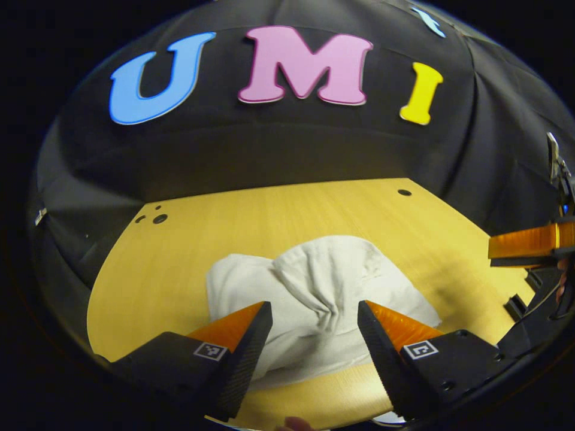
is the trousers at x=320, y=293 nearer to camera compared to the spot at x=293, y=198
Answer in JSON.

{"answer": true}

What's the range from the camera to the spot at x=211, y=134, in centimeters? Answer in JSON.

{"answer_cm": 44.4}

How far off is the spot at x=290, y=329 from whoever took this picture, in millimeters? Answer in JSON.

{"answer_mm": 204}

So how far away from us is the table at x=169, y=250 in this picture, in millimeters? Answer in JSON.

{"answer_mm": 403}

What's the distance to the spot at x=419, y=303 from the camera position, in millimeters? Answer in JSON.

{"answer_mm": 235}

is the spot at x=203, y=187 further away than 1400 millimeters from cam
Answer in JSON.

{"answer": false}

